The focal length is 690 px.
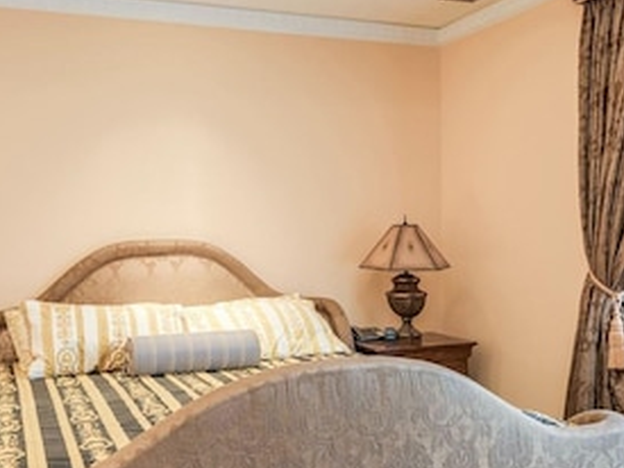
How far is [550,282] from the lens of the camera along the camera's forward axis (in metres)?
3.60

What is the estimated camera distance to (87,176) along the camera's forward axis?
357 cm

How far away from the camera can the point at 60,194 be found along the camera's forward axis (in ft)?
11.5

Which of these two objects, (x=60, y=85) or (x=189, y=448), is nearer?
(x=189, y=448)

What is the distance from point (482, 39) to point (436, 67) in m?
0.42

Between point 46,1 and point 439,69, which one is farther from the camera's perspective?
point 439,69

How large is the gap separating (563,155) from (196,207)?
191 centimetres

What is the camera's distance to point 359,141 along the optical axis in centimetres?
424

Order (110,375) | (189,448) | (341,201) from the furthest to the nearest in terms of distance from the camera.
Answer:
(341,201), (110,375), (189,448)

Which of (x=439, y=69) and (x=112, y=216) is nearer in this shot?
(x=112, y=216)

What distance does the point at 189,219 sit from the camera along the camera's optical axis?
12.4 ft

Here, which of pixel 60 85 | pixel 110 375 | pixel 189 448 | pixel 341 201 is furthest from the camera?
pixel 341 201

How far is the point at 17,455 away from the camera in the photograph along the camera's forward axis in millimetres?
1892

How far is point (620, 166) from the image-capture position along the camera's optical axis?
3060mm

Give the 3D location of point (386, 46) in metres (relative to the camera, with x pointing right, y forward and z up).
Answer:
(0.44, 4.32, 1.15)

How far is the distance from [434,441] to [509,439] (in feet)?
0.78

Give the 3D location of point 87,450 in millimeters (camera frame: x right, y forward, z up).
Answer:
(-657, 1943, -630)

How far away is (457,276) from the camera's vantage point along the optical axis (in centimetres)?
429

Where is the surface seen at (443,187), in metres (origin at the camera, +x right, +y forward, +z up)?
(0.81, 4.42, 0.29)

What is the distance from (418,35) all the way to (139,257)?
224 centimetres

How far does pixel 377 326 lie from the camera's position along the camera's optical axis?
4.25m

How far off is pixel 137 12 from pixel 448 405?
2803 mm

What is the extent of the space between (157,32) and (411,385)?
2.71 meters
